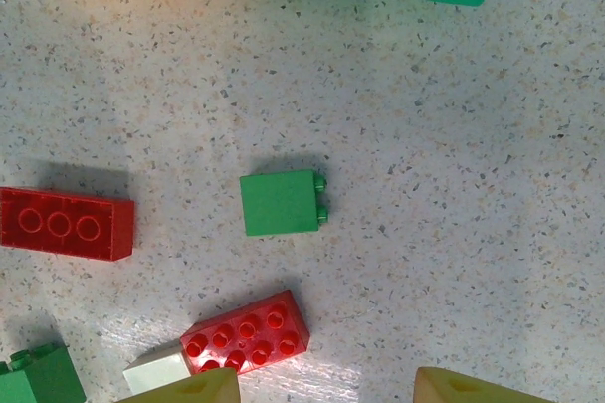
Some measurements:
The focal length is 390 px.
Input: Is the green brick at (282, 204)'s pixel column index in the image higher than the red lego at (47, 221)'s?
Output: yes
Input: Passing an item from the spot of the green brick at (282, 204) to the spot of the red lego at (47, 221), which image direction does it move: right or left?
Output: left
